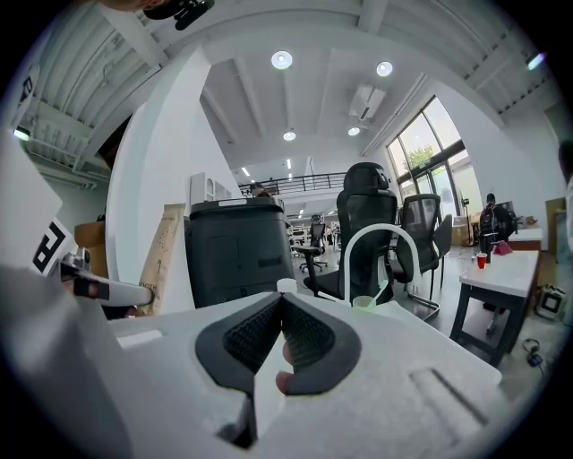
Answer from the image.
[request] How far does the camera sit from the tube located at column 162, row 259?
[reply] 16.5cm.
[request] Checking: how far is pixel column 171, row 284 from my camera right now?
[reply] 43.5cm.
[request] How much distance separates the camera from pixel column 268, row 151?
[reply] 555.9cm.
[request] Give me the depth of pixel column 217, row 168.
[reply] 260.9cm.
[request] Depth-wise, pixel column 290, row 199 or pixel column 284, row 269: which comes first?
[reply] Pixel column 284, row 269.
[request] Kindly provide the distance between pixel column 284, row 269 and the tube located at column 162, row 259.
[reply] 56.8cm.
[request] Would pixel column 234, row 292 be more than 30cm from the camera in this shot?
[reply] Yes.
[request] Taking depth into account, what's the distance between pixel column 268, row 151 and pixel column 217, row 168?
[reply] 374.1cm.
